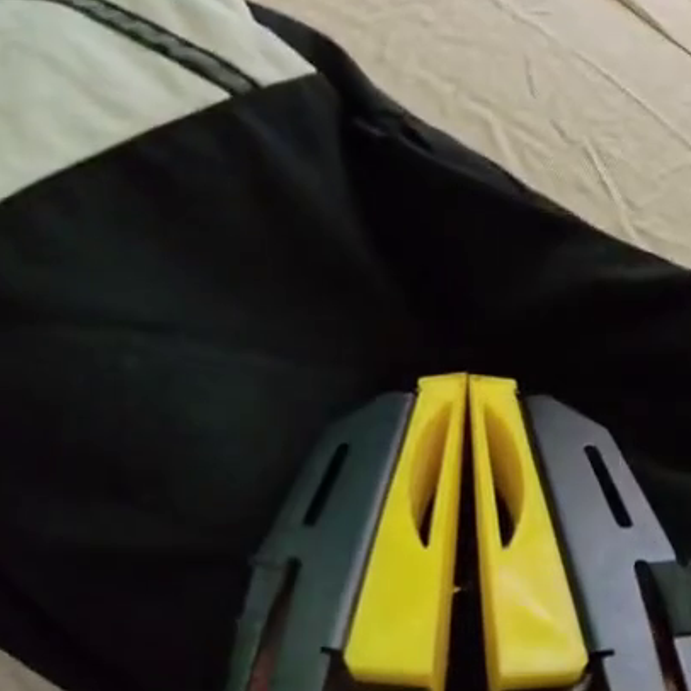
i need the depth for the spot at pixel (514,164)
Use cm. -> Roughly 22.4 centimeters.
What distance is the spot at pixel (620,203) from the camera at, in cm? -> Somewhere near 22.8 centimeters.
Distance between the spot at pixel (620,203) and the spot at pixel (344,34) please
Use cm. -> They're about 18.2 centimeters apart.
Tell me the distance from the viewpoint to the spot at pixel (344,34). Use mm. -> The camera is 242 millimeters from the spot at pixel (344,34).
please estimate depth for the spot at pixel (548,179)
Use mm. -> The camera is 225 millimeters from the spot at pixel (548,179).
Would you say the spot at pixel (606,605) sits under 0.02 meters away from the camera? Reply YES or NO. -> NO
